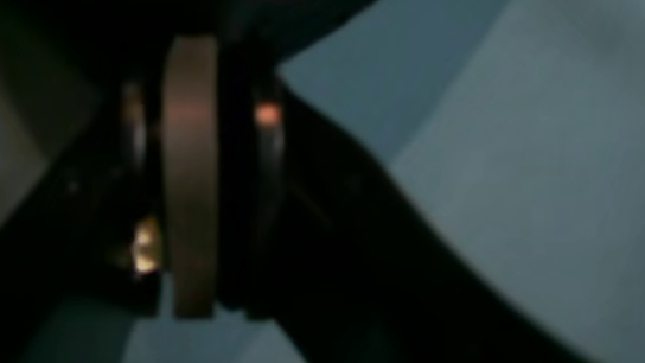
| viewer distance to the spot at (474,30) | 10 inches |
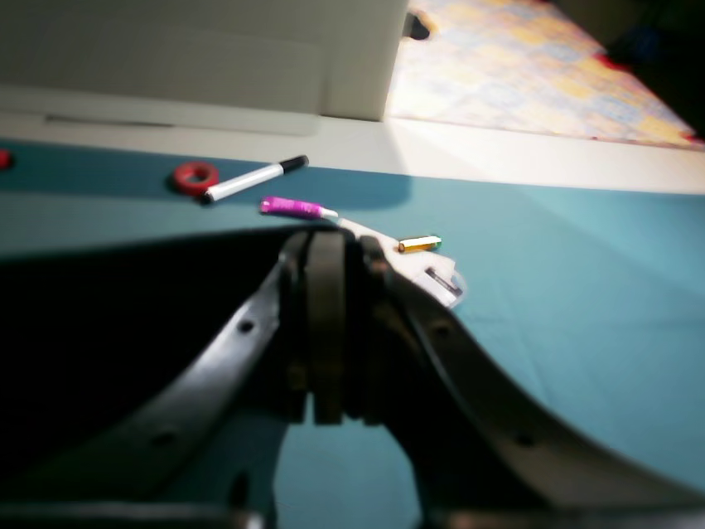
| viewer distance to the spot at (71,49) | 23 inches |
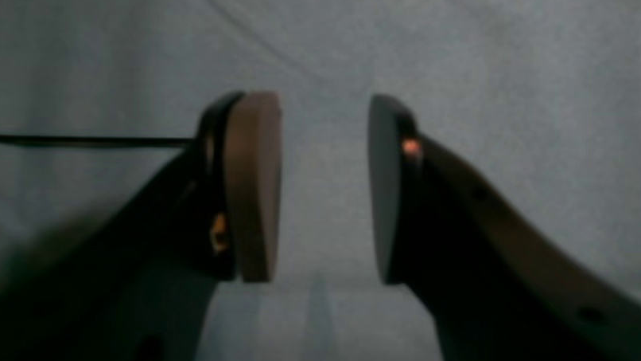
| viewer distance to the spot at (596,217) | 8 inches |
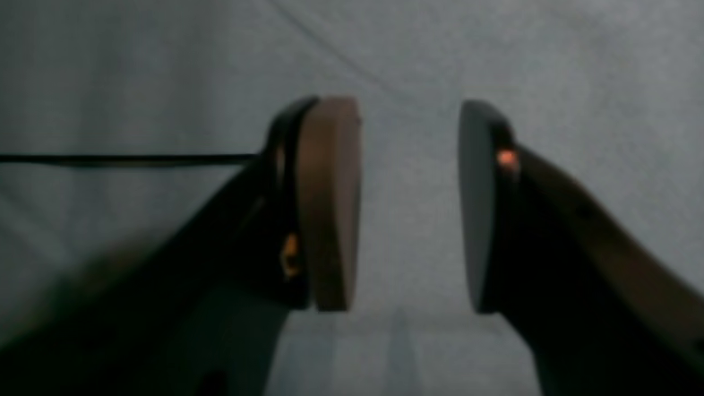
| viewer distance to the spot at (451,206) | 7 inches |
